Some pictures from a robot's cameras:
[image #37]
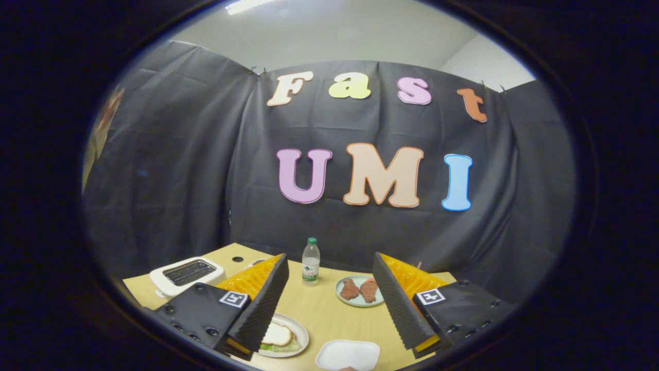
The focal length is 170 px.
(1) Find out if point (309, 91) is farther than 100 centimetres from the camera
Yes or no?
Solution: no
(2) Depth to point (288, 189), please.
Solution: 78.2 centimetres.
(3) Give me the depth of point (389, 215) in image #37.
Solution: That's 68.5 centimetres.
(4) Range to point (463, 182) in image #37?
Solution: The depth is 58.9 centimetres.
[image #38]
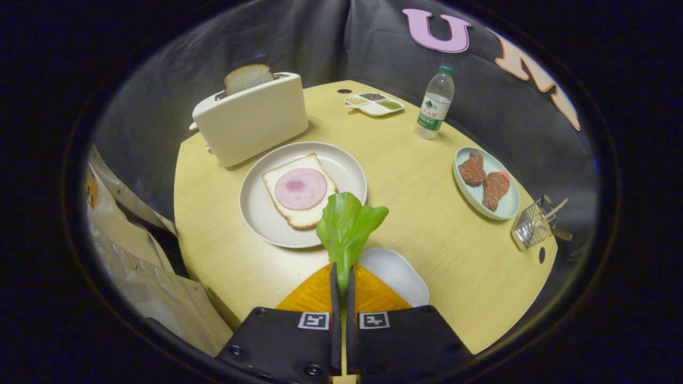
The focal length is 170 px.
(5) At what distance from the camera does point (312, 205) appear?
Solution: 24.1 centimetres.
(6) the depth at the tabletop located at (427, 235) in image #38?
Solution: 24.5 centimetres, roughly.
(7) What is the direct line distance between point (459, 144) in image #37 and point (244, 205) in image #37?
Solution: That's roughly 115.8 centimetres.
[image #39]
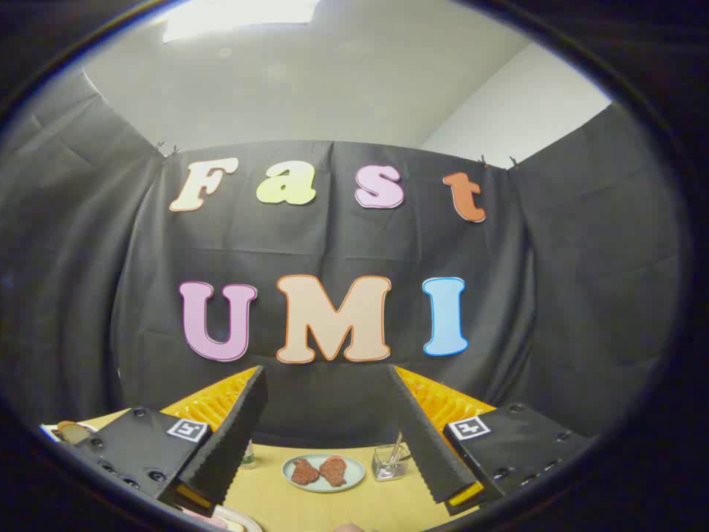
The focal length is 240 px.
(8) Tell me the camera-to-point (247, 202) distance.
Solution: Its depth is about 75.2 centimetres.
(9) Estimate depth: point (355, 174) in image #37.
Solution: I'd estimate 70.5 centimetres.
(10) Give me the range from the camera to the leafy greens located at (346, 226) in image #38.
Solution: Its depth is about 14.3 centimetres.
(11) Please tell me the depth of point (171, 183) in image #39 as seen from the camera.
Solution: The depth is 73.9 centimetres.
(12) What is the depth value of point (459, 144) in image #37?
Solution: Maybe 58.4 centimetres.
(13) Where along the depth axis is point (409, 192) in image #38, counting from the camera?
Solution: Its depth is about 28.8 centimetres.
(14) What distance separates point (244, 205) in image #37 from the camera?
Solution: About 85.6 centimetres from the camera.
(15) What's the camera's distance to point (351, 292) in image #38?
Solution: About 9.5 centimetres.
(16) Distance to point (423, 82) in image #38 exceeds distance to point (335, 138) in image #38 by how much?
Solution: The gap is 8.4 centimetres.
